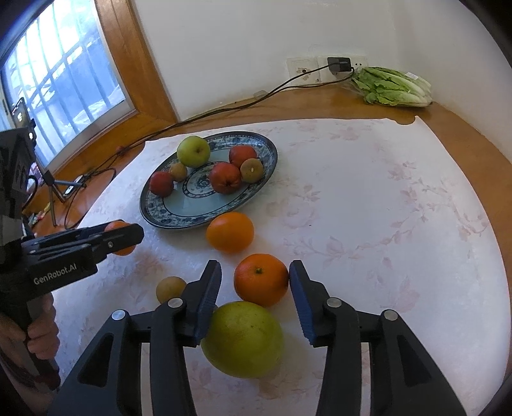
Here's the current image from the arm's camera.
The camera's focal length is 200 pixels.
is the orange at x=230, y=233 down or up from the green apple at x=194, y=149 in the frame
down
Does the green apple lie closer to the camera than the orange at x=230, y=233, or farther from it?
farther
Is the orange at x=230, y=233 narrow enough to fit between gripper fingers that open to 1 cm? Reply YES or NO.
NO
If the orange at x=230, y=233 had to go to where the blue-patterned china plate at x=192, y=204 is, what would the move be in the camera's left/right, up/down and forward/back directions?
left 5.0 cm, up 2.5 cm, forward 6.3 cm
